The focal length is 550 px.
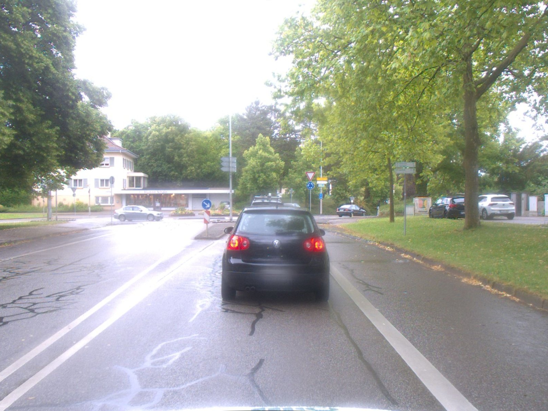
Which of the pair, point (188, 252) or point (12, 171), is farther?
point (12, 171)

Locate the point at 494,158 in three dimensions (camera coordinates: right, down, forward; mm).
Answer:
(18628, -3804, 46981)

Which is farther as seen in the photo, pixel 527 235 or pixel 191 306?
pixel 527 235

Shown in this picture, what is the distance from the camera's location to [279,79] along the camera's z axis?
62.4 ft

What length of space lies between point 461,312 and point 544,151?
44358 mm

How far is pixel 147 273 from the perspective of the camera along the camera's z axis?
39.6 ft

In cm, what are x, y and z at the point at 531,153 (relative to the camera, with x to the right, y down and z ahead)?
(2173, -417, 4693)

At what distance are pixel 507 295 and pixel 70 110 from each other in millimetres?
25484

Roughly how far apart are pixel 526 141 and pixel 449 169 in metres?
6.84

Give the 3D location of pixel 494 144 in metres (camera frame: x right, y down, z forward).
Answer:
(18.50, -4.85, 46.60)

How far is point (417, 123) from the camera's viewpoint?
94.2 ft

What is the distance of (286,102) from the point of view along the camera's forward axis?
1876 cm

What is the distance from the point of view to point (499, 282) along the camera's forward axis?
35.6 ft

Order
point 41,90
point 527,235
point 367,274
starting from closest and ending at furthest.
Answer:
point 367,274 < point 527,235 < point 41,90

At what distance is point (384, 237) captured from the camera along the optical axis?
73.9 ft

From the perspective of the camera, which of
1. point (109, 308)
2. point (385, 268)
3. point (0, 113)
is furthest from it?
point (0, 113)

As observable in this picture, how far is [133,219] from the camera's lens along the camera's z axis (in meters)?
49.8

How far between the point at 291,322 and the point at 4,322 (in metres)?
3.84

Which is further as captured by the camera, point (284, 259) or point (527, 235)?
point (527, 235)

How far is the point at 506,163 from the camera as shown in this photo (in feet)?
151

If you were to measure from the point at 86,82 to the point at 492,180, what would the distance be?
42.7 m

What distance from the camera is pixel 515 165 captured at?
4567cm

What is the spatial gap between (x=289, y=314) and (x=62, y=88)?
83.8 feet
